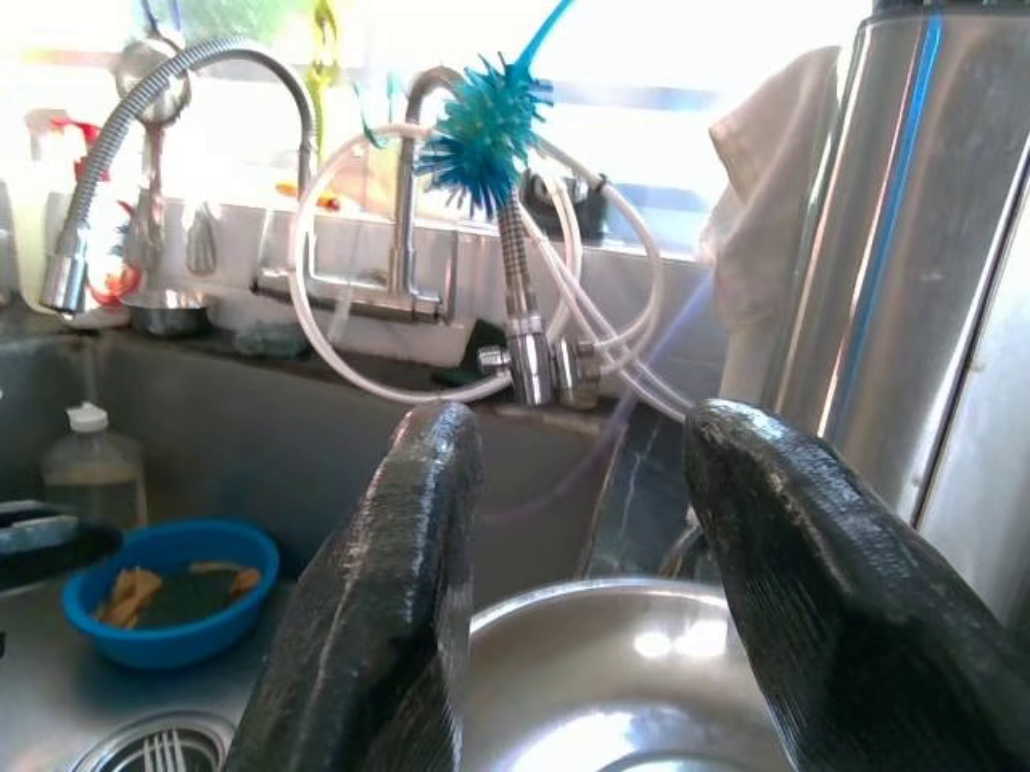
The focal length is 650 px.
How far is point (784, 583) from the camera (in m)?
0.07
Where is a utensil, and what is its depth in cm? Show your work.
Location: (158, 312)
Edges: (131, 313), (208, 313)
Apparent size = 208 - 131 = 77 px
True size ≈ 7.4 cm
Distance from the camera = focal length * true size / apparent size = 650 * 7.4 / 77 = 62.5 cm
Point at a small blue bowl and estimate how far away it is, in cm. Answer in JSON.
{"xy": [163, 547], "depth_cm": 61.7}
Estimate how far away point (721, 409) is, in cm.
9.5
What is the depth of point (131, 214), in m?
0.63
